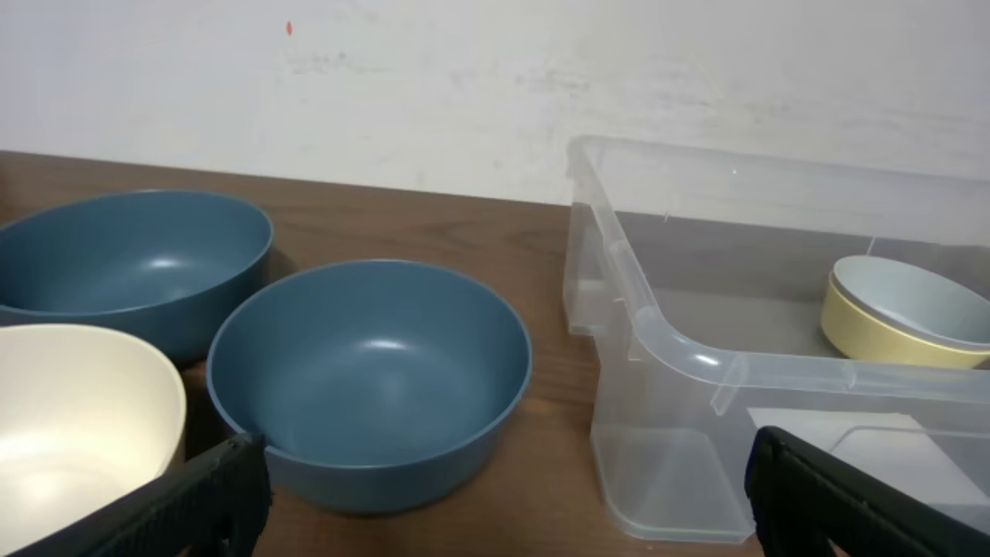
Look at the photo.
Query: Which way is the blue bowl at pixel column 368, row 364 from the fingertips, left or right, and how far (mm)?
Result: 89 left
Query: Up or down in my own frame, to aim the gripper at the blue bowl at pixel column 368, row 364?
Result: down
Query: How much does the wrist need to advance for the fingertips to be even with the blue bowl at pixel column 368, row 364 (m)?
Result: 0.211
